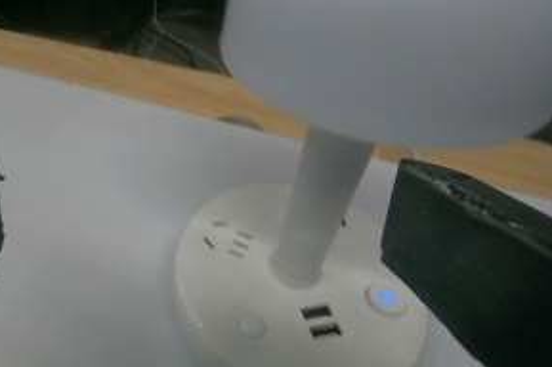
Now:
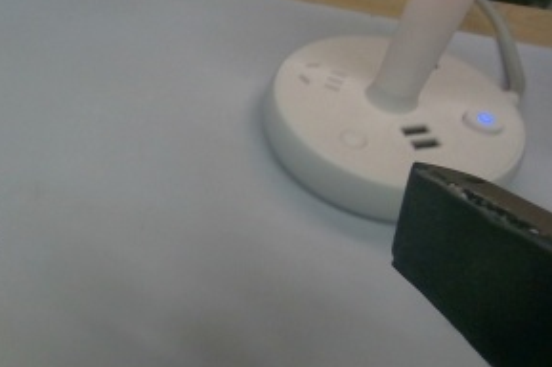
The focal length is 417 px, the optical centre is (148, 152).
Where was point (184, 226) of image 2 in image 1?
out of view
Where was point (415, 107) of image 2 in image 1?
[318, 281]
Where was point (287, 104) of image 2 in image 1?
[187, 277]
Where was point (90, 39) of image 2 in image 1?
[8, 171]
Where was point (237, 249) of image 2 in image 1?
out of view
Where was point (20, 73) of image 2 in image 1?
out of view
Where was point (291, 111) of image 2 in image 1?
[190, 288]
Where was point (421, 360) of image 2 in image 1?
out of view
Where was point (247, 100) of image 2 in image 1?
[160, 250]
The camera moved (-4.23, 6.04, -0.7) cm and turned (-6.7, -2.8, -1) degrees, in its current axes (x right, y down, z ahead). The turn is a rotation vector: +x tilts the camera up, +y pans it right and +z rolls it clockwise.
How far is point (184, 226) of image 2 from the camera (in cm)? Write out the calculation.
Match in image 1: out of view, so can't triangulate
Estimated depth ~ 19.7 cm
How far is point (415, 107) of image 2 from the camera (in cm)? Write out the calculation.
Match in image 1: (318, 281)
Lens distortion: small
Without the rotation = (318, 281) rotated by (6.7, 2.8, 1) degrees = (335, 234)
Shift in y = 234 - 107 = 127 px
Pixels from centre = 234 - 152 = 82 px
Depth = (focal length * move down - pixels from centre * move ahead) / shift = (417 * 6.04 - 82 * (-0.7)) / 127 = (2518.68 - (-57.4)) / 127 = 2576.08 / 127 = 20.3 cm
